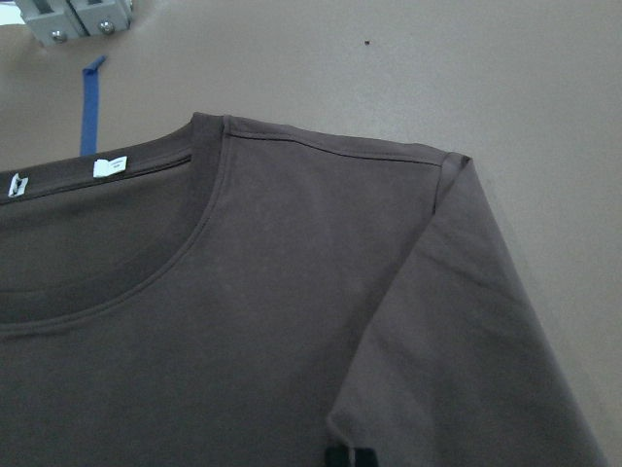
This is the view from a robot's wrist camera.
Pixel [398, 151] lies at roughly 262 mm from the camera.
Looking through the camera, pixel [309, 88] is about 287 mm away.
Seen from the camera, pixel [326, 61] lies at a depth of 297 mm.
